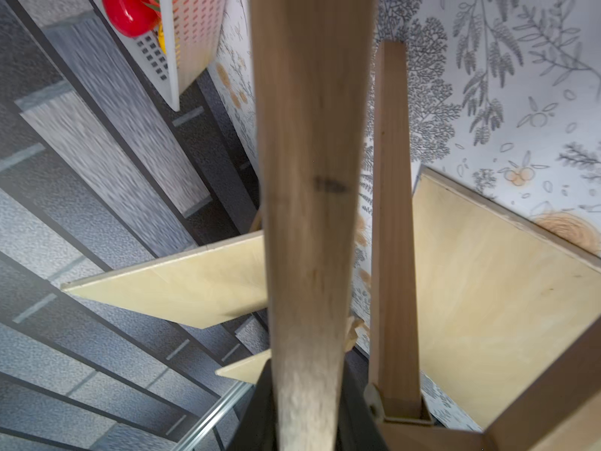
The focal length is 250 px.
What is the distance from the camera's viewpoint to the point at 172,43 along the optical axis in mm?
275

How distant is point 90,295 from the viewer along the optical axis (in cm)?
27.0

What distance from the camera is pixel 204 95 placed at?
54.6cm

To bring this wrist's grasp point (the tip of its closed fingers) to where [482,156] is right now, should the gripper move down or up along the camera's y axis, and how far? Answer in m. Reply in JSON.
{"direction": "up", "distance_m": 0.100}

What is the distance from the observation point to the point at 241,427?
65mm

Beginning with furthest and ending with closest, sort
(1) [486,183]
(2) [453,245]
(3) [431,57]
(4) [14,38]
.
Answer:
(4) [14,38] > (2) [453,245] > (1) [486,183] > (3) [431,57]

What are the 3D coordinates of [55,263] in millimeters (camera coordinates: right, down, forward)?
(-474, 68, 495)

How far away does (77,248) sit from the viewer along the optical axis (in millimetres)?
507

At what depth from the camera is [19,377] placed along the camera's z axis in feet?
1.705

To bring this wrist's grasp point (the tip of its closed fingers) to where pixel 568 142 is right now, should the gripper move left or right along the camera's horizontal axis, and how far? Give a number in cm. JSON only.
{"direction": "right", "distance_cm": 15.9}

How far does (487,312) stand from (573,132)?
196mm

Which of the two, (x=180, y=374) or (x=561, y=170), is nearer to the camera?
(x=561, y=170)

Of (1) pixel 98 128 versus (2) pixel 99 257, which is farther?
(2) pixel 99 257

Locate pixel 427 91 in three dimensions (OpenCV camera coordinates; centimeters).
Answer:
(9.9, -9.7, 19.6)

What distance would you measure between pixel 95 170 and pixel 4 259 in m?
0.205

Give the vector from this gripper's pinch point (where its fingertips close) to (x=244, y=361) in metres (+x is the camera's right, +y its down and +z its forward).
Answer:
(-0.116, 0.209, 0.423)

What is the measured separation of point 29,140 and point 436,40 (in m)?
0.593

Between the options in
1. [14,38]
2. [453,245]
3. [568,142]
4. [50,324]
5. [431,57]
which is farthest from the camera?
[50,324]

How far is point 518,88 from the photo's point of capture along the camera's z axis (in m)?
0.153

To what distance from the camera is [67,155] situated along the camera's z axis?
454mm

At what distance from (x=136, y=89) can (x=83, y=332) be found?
1.639 ft

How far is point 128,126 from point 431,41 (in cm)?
52.8

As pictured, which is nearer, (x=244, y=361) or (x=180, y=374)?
(x=244, y=361)

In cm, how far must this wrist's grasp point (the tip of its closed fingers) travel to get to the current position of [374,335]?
3.4

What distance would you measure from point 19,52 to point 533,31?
2.032ft

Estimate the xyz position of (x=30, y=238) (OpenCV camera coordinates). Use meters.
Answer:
(-0.486, 0.023, 0.461)

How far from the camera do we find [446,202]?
23.4cm
